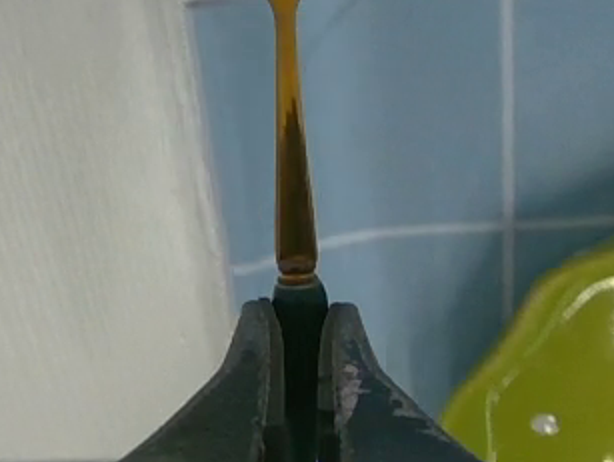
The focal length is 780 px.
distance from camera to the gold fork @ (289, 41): 13.9 centimeters
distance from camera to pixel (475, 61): 20.1 centimeters
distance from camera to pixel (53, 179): 22.8 centimeters
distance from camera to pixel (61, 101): 21.8 centimeters
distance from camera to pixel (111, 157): 22.3 centimeters
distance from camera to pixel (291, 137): 13.8 centimeters
